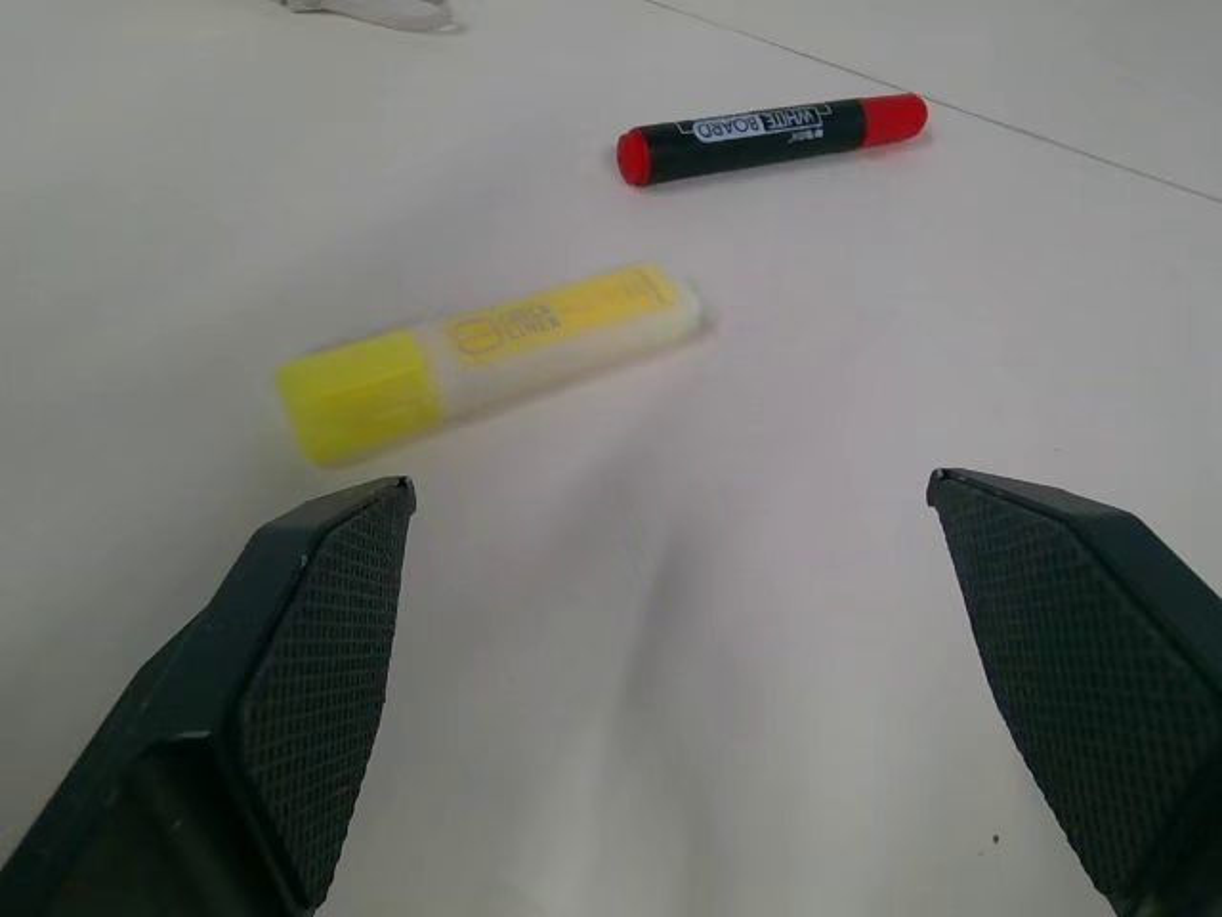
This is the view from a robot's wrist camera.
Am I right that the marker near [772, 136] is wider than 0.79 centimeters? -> Yep.
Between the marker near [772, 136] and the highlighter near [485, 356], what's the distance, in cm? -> 14.3
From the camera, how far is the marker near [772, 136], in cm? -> 25.8
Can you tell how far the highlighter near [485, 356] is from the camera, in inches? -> 7.2
